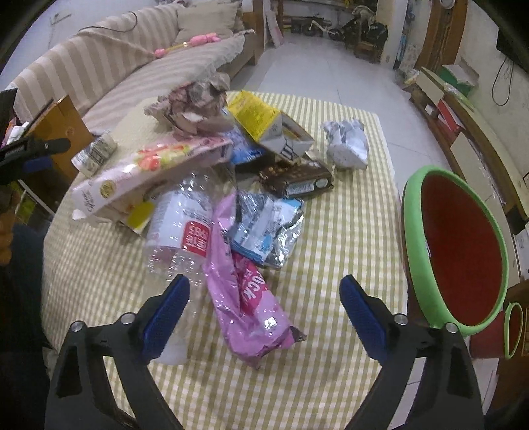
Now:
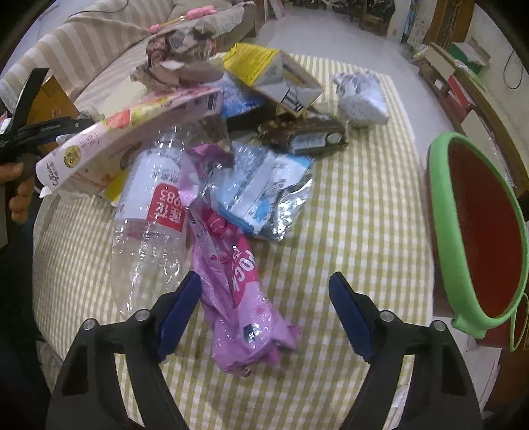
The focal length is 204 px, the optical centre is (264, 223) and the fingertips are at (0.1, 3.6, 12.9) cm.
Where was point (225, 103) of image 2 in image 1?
[234, 151]
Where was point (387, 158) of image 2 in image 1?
[368, 195]
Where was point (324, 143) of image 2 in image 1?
[313, 188]
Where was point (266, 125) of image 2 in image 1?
[267, 170]
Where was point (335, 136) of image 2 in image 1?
[322, 181]
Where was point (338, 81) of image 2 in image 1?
[327, 129]
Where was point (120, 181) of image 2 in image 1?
[144, 212]
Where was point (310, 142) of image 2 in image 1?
[301, 188]
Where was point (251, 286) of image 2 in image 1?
[267, 294]
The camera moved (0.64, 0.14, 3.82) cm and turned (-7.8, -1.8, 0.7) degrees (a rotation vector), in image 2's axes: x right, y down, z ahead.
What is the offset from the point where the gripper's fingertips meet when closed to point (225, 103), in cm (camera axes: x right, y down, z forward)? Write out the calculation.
Same point in image 1: (234, 151)
Lens distortion: too large to triangulate
Depth ≈ 14.0 cm
Right of the camera ≈ -3.1 cm
Down from the camera ≈ -9.5 cm
Offset = (right, down, depth) − fingertips = (-3.1, -9.5, 14.0) − (0.1, 3.6, 12.9) = (-3.2, -13.1, 1.1) cm
Between the fingers? no
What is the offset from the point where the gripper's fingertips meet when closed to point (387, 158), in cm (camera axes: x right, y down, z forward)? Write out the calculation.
Same point in image 1: (368, 195)
Lens distortion: too large to triangulate
Depth ≈ 16.4 cm
Right of the camera ≈ 11.9 cm
Down from the camera ≈ -6.2 cm
Offset = (right, down, depth) − fingertips = (11.9, -6.2, 16.4) − (0.1, 3.6, 12.9) = (11.8, -9.8, 3.5) cm
Between the fingers? no
